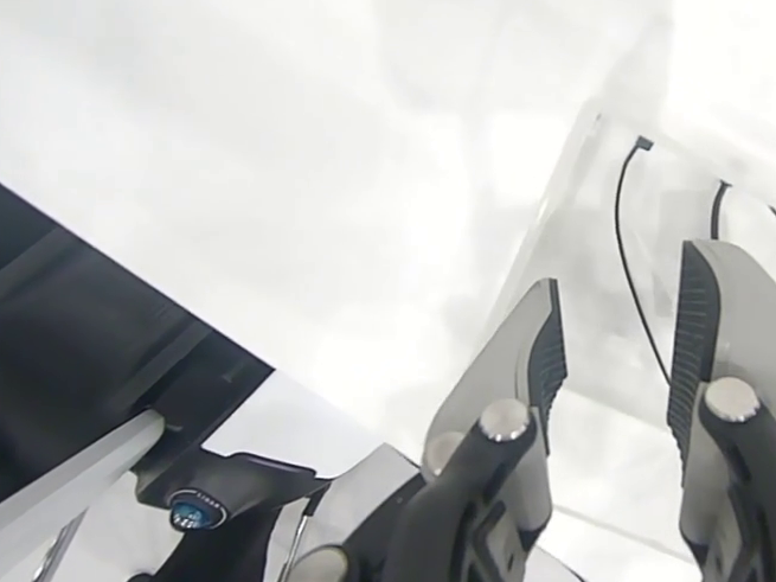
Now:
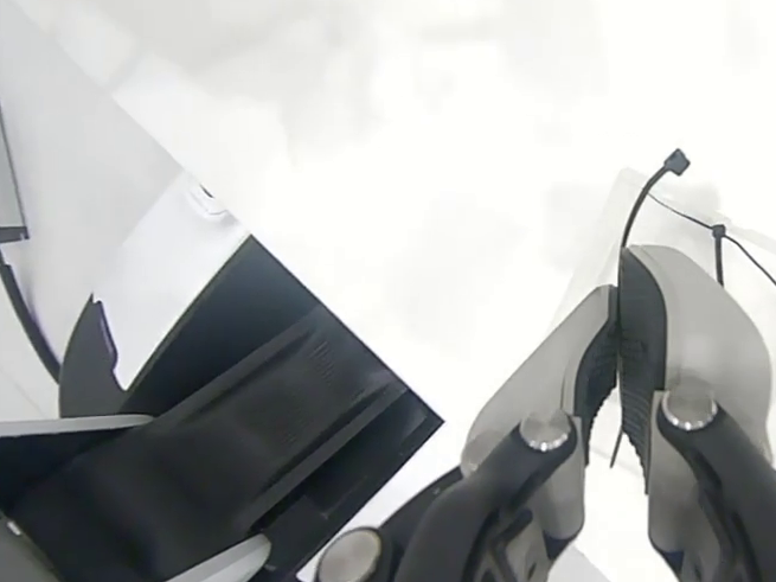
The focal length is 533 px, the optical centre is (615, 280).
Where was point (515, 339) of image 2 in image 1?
[409, 302]
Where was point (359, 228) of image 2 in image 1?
[98, 116]
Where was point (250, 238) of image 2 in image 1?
hidden
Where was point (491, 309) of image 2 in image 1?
[365, 259]
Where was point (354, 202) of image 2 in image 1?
[73, 66]
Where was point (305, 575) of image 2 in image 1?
[211, 446]
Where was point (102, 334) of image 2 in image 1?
out of view
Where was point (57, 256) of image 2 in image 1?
out of view
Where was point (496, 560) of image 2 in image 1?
on the gripper
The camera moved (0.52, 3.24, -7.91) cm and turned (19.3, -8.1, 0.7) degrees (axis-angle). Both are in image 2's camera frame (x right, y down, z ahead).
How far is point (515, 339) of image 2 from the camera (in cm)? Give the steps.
Match in image 1: (409, 302)
Lens distortion: small
Corrected for the turn = (409, 302) rotated by (-19.3, 8.1, -0.7) degrees = (482, 489)
Parallax in y = 489 − 339 = 150 px
Pixels from centre = 489 − 280 = 209 px
Depth = (focal length × move down − pixels from centre × move ahead) ÷ parallax = (533 × 3.24 − 209 × (-7.91)) ÷ 150 = (1726.92 − (-1653.19)) ÷ 150 = 3380.11 ÷ 150 = 22.5 cm
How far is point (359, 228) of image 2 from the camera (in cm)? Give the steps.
Match in image 1: (98, 116)
Lens distortion: small
Corrected for the turn = (98, 116) rotated by (-19.3, 8.1, -0.7) degrees = (242, 313)
Parallax in x = 242 − 359 = -117 px
Pixels from centre = 242 − 615 = -373 px
Depth = (focal length × move right − pixels from centre × move ahead) ÷ parallax = (533 × 0.52 − (-373) × (-7.91)) ÷ (-117) = (277.16 − 2950.43) ÷ (-117) = -2673.27 ÷ (-117) = 22.8 cm
